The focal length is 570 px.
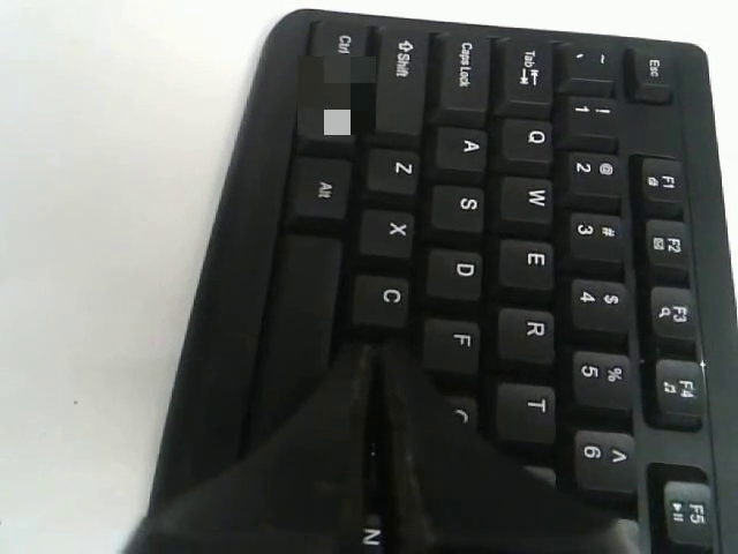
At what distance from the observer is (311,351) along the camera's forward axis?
14.4 centimetres

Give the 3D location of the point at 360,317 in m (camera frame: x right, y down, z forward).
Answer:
(-0.002, 0.016, 0.146)

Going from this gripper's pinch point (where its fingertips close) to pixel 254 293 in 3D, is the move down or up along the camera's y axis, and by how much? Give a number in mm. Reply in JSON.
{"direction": "up", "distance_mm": 23}

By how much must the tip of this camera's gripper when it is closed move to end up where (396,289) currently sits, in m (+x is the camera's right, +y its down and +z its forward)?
(0.006, -0.025, 0.029)

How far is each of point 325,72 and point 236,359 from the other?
0.088 m

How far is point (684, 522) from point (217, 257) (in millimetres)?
132

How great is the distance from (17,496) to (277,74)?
0.136m

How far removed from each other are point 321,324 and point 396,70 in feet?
0.261

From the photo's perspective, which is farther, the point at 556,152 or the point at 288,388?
the point at 556,152

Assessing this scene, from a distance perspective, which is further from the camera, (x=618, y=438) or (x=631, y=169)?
(x=631, y=169)

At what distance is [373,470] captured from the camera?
106 millimetres

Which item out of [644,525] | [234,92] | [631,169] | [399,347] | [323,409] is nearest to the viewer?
[323,409]

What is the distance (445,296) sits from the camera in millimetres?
148

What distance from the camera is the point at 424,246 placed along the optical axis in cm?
15.4

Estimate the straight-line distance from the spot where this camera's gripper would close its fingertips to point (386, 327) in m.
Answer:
0.030

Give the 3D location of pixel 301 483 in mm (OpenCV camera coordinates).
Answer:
(-7, 26, 64)

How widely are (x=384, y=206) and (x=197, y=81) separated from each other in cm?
8.0

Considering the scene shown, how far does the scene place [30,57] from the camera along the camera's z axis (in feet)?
0.620

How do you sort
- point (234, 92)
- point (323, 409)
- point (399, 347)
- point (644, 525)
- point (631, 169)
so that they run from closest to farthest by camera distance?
point (323, 409) < point (399, 347) < point (644, 525) < point (631, 169) < point (234, 92)

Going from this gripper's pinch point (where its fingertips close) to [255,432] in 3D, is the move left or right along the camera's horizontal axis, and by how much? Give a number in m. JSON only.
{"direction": "left", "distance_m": 0.029}

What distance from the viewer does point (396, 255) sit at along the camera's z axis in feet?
0.498

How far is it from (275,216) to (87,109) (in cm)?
7.7

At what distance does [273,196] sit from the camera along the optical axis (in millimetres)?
160

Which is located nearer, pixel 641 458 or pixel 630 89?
pixel 641 458

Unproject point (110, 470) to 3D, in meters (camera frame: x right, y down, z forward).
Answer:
(-0.067, 0.056, 0.150)

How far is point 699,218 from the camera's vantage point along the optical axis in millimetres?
160

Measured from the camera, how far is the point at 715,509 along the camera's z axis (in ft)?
0.442
